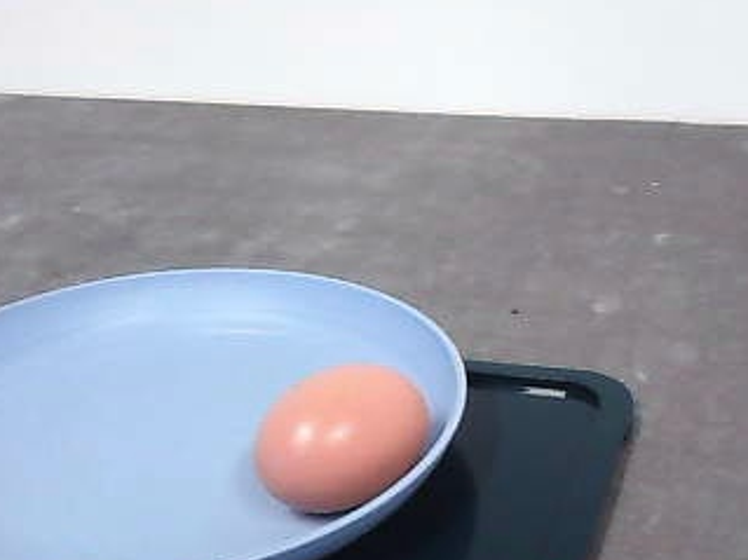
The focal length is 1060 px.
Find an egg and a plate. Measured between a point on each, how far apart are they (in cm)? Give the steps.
Egg: at (343, 439), depth ≈ 31.2 cm
Plate: at (45, 453), depth ≈ 36.1 cm
Offset in the image plane ≈ 10.9 cm
Depth offset = 36.1 − 31.2 = 4.9 cm
Distance = √(offset in the image plane² + depth offset²) = √(10.9² + 4.9²) = 12.0 cm
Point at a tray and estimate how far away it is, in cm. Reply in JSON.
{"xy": [491, 558], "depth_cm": 32.0}
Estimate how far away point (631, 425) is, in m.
0.38
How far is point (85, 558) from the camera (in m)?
0.32
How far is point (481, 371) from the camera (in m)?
0.41
